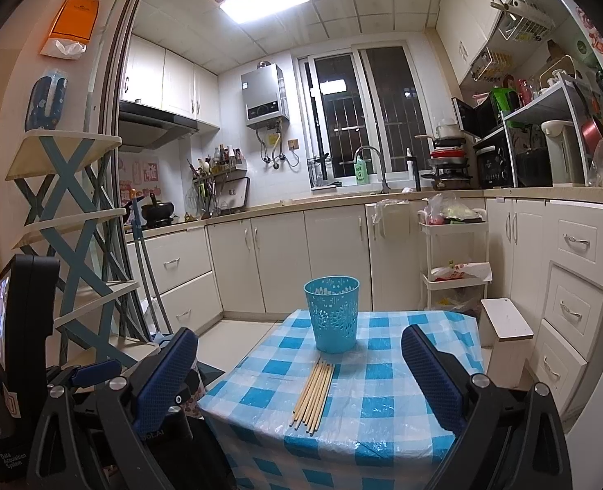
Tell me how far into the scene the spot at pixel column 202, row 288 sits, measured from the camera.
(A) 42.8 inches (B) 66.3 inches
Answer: (B)
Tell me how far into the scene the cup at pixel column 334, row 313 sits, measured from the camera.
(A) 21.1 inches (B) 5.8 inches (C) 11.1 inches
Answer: (A)
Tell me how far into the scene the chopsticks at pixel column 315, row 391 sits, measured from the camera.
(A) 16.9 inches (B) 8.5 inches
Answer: (A)
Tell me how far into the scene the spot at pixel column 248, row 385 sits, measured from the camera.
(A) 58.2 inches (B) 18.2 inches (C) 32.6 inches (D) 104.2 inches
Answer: (B)
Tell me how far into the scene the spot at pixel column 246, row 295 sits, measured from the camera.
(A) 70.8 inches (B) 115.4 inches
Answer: (A)
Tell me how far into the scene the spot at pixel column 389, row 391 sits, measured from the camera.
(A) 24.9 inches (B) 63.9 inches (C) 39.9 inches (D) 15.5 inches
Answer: (D)
